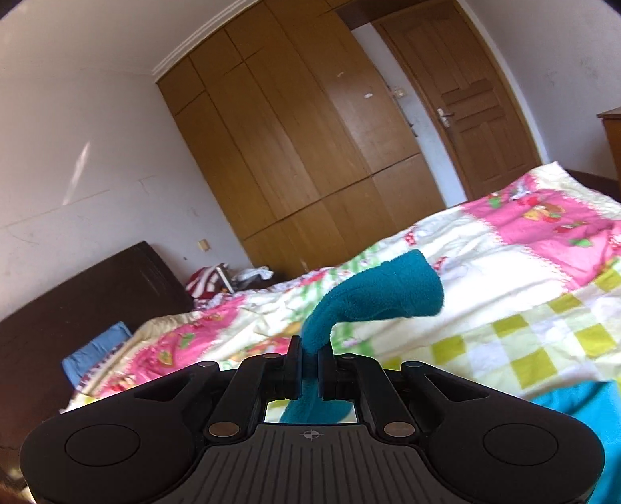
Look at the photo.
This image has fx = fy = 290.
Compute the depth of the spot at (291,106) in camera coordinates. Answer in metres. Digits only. 2.13
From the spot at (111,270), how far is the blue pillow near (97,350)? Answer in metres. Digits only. 0.50
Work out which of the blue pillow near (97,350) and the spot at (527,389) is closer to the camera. spot at (527,389)
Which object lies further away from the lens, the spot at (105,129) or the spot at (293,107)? spot at (293,107)
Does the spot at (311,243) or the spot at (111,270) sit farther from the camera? spot at (311,243)
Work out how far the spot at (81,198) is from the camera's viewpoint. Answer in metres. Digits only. 1.36
